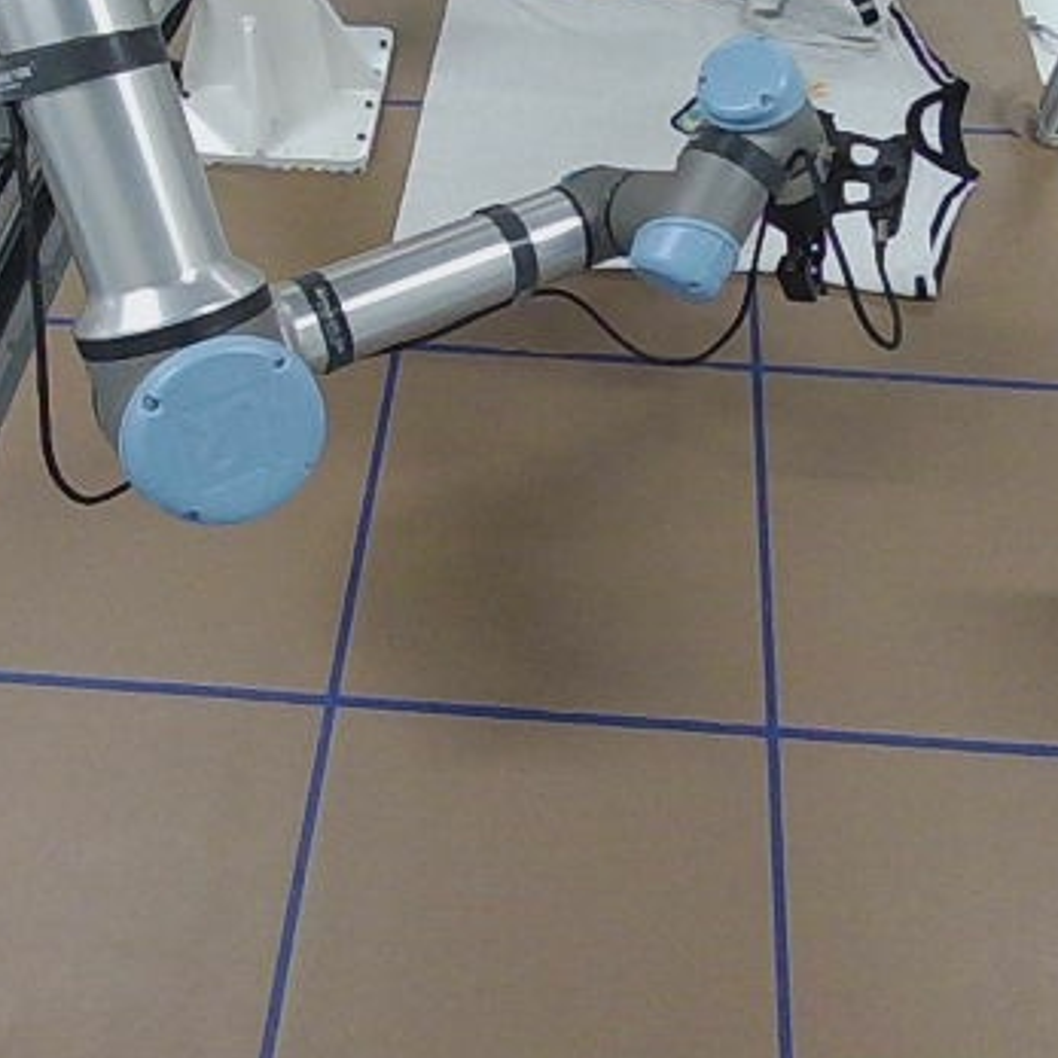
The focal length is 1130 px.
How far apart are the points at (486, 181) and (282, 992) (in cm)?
91.5
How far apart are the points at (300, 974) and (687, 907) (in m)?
0.316
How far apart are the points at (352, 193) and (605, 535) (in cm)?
55.7
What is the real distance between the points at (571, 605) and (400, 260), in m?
0.400
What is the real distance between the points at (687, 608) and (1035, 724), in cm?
32.4
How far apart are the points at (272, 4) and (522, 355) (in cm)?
50.5
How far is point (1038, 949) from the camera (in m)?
0.908
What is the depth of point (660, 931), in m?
0.913
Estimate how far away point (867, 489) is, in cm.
115.2
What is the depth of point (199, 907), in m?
0.925
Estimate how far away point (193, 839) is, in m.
0.955
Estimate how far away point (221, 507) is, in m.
0.655
